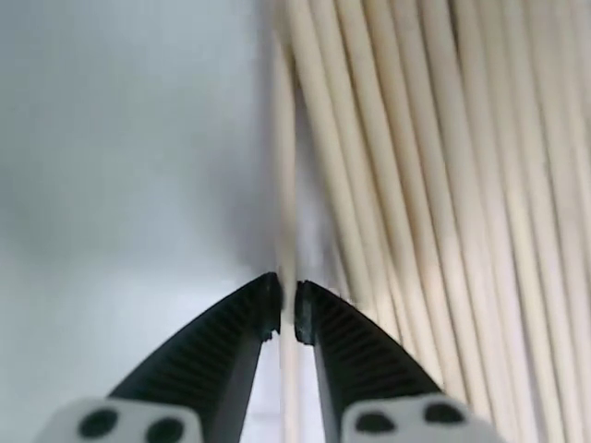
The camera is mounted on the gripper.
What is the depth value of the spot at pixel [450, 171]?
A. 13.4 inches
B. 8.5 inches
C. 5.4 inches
C
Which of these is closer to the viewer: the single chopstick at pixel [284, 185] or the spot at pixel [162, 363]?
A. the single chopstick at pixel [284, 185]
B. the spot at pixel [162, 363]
B
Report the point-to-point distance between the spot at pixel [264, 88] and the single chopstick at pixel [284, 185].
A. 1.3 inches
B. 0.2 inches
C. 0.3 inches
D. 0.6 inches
A
